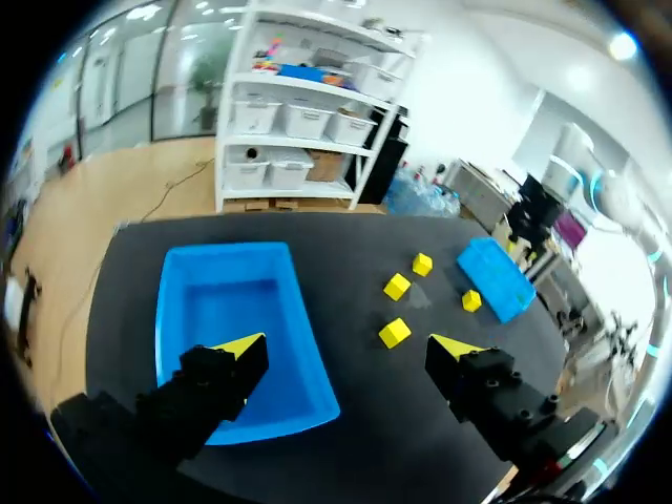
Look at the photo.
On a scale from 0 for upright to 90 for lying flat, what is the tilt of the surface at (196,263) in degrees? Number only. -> 2
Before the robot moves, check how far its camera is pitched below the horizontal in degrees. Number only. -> 42
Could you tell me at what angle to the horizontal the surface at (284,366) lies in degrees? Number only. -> 1
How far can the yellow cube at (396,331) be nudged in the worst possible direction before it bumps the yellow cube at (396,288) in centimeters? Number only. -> 5.9
